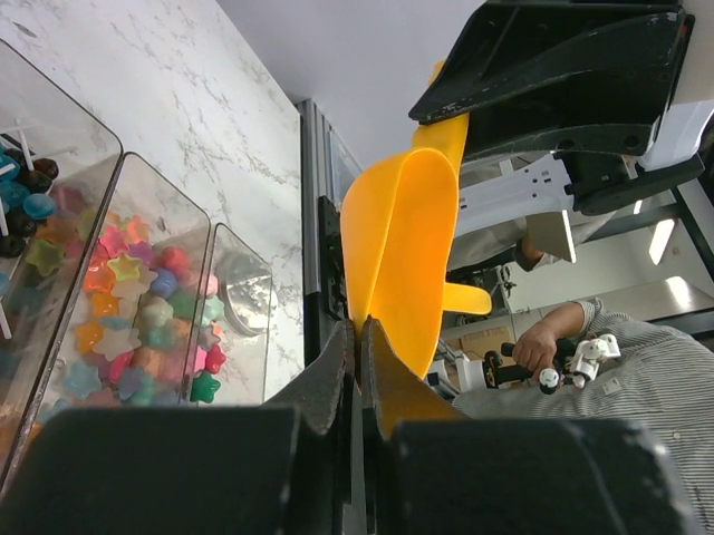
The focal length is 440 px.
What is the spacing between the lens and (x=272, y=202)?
54.6 centimetres

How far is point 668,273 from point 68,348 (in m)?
4.39

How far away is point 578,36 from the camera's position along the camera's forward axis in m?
0.20

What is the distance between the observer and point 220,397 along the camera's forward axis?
368 millimetres

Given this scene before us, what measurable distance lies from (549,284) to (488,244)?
295.7 cm

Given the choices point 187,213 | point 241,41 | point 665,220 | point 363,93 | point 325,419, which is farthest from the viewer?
point 665,220

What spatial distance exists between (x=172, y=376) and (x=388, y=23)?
1.975 ft

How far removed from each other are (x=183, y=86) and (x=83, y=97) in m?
0.13

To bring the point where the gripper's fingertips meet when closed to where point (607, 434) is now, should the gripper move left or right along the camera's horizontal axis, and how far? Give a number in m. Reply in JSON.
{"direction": "right", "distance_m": 0.020}

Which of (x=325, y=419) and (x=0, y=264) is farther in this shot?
(x=0, y=264)

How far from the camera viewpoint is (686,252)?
3671 millimetres

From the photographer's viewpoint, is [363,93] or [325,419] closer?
[325,419]

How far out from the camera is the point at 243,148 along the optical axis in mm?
514

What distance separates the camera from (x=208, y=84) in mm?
477

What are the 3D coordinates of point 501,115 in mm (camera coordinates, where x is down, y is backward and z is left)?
(-89, -253, -80)

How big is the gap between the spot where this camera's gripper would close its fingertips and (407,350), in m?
0.04

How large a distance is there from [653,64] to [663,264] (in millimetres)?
4290

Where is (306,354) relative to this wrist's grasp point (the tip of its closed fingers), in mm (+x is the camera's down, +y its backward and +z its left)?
(86, -385, 68)

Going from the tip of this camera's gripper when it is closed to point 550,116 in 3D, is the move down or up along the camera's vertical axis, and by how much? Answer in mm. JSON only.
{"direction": "up", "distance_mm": 104}

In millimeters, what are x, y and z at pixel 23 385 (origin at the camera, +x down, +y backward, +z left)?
(61, -227, 178)

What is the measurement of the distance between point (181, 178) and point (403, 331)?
29.6cm

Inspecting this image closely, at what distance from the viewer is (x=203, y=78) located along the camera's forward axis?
473mm

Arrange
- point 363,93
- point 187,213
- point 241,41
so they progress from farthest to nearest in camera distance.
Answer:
point 363,93 → point 241,41 → point 187,213

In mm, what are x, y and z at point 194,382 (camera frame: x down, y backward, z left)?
(86, -328, 127)

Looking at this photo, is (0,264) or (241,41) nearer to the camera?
(0,264)

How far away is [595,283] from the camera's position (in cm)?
389.9

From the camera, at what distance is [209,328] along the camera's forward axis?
351 millimetres
